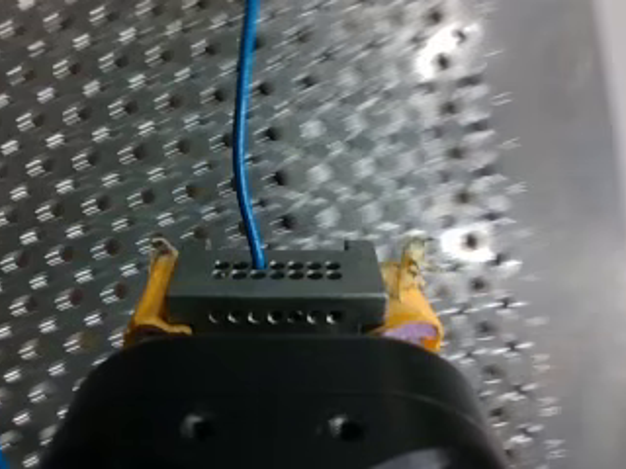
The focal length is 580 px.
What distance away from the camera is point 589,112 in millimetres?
269

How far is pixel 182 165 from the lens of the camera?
254mm

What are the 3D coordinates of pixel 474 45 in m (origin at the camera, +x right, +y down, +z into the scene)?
(0.070, -0.083, 0.263)

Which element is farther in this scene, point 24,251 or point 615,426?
point 615,426

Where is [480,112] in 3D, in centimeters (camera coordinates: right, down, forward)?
(7.3, -5.4, 26.5)

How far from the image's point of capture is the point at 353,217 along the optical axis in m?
0.26

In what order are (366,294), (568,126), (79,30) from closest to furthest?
(366,294) → (79,30) → (568,126)

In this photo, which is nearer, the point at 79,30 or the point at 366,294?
the point at 366,294

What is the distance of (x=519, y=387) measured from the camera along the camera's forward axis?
270 mm

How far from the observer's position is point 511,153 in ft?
0.87

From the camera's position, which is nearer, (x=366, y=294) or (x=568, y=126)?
(x=366, y=294)

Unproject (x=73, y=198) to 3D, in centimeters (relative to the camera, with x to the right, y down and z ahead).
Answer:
(-10.5, -1.6, 25.0)

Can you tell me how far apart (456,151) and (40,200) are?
0.604 feet

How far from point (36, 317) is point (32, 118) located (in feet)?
0.29

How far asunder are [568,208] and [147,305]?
212 millimetres

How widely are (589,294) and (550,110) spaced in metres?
0.08

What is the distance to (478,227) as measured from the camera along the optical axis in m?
0.27

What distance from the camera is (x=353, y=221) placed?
0.857 feet

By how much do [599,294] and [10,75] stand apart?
276 millimetres

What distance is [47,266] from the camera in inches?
9.87

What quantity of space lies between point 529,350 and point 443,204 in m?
0.08

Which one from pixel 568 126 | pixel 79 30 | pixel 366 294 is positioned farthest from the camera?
pixel 568 126

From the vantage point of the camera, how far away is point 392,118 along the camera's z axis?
261 mm
